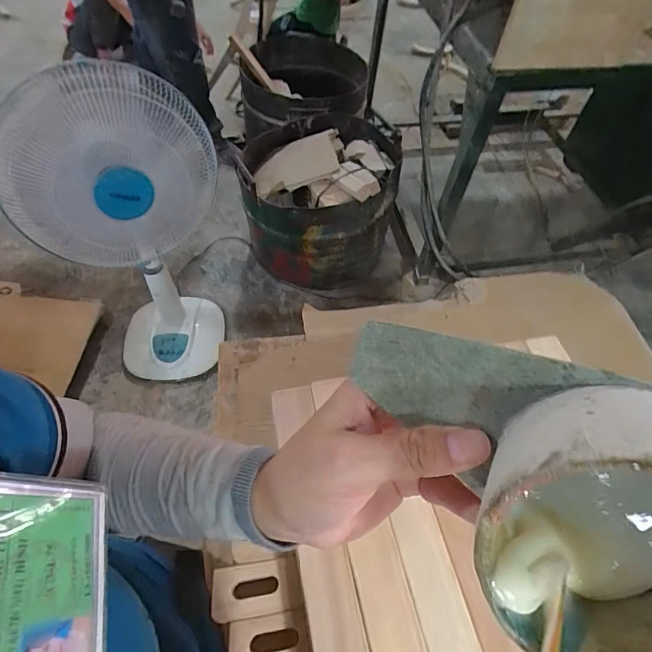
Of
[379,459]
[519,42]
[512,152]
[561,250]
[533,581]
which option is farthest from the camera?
[512,152]

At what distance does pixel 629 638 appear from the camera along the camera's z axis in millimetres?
138

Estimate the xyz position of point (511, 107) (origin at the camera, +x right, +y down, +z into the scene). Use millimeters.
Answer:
(803, -948, 1865)

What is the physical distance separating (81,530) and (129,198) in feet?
2.633

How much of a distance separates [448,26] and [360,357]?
4.202 ft

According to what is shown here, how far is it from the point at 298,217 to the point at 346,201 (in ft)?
0.546

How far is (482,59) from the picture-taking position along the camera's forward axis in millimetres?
1079

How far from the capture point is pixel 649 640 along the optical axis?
0.136 metres

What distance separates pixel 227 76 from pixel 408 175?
1.072 m

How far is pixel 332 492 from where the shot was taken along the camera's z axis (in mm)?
176

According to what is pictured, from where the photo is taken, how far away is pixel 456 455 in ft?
0.554

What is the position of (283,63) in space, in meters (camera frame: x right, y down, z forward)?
(-0.189, -1.161, 1.904)

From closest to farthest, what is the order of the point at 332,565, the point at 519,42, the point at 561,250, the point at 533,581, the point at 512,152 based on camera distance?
the point at 533,581
the point at 332,565
the point at 519,42
the point at 561,250
the point at 512,152

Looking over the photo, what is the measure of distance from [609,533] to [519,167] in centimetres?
228.1

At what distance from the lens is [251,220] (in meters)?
1.570

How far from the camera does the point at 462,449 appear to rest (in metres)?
0.169

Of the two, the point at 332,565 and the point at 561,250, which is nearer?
the point at 332,565

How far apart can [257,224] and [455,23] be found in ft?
2.752

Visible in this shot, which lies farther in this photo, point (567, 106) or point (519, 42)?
point (567, 106)

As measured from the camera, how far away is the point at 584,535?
156mm

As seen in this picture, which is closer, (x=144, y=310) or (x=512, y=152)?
(x=144, y=310)

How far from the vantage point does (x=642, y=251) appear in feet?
5.572

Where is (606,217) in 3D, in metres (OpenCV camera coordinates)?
(0.939, -0.363, 1.441)
